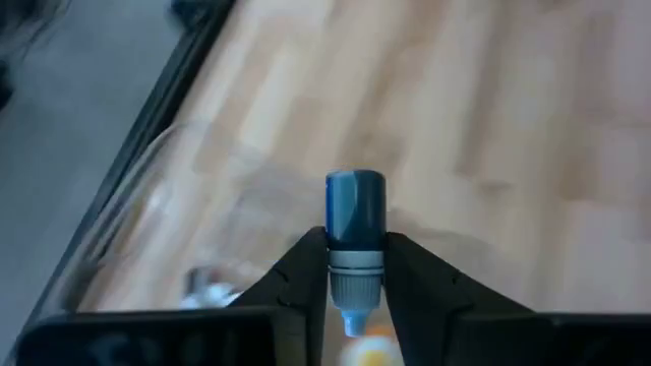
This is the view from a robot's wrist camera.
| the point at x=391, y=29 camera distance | 0.373 m |
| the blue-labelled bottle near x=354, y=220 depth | 0.096 m |
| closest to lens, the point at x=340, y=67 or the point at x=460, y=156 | the point at x=460, y=156 |
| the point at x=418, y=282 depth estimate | 0.075 m |
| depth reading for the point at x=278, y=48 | 0.408 m |
